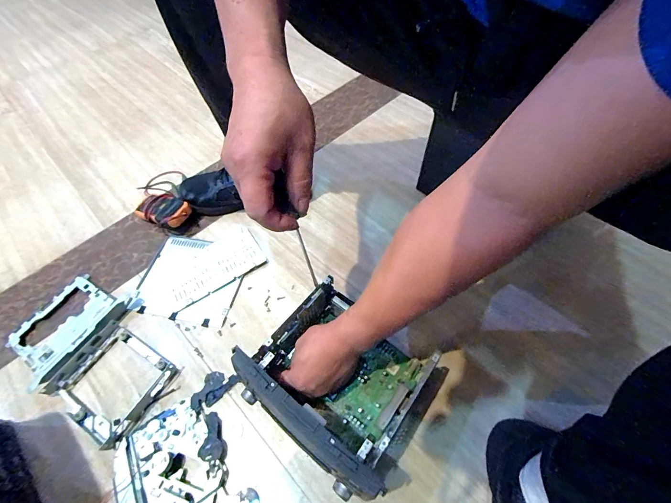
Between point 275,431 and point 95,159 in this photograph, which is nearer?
point 275,431

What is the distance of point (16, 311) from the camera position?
21.70 inches

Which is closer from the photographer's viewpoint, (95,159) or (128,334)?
(128,334)

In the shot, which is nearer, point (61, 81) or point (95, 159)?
point (95, 159)

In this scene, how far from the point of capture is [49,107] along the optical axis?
913 mm

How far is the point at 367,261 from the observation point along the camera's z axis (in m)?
0.58

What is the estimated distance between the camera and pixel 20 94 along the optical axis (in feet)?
3.16

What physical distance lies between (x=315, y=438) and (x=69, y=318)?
48.4 centimetres

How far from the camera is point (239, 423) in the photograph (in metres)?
0.44

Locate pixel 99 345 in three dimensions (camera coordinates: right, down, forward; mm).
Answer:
(-382, 153, 502)

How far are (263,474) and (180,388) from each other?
174 mm

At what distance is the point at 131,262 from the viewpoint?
59.6cm

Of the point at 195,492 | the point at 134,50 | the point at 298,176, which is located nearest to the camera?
the point at 298,176

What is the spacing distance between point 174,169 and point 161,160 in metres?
0.05

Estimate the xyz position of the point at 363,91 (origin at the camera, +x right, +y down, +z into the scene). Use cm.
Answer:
(7.8, -45.0, 86.9)

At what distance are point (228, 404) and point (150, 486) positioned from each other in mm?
124

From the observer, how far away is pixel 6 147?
2.679 feet

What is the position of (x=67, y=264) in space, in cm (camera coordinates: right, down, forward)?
(-51.9, 2.4, 59.9)

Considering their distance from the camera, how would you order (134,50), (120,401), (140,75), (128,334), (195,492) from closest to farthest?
1. (195,492)
2. (120,401)
3. (128,334)
4. (140,75)
5. (134,50)

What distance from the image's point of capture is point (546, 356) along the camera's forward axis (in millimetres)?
470

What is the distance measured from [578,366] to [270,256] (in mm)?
518

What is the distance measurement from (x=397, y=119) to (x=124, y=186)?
66.9 centimetres

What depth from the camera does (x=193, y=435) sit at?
0.43 meters
